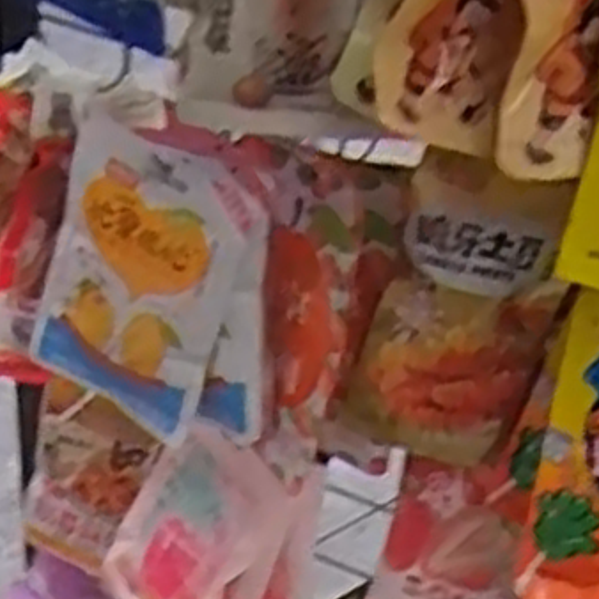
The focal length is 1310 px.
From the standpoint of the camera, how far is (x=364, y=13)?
1.962ft

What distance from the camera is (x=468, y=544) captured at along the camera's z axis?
76.5cm

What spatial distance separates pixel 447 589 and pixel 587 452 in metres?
0.160

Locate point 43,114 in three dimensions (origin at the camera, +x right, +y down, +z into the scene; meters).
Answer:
(-0.142, -0.103, 0.739)

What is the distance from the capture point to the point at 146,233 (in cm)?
69.6

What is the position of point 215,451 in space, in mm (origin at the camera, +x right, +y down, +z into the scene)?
(-54, 97, 831)

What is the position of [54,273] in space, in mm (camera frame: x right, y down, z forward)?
(-138, -14, 742)

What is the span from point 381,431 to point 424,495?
2.14 inches

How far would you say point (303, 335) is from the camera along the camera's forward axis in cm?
70.7

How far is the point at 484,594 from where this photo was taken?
2.479ft

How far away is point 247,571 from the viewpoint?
2.674 feet

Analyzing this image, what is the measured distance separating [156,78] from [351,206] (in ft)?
0.507

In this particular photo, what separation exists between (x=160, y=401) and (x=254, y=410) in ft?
0.171

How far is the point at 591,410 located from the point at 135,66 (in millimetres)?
318

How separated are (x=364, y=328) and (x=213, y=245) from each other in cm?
9.5

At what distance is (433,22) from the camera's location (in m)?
0.574

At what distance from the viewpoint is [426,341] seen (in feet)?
2.278

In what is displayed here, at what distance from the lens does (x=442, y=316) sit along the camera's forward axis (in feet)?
2.255
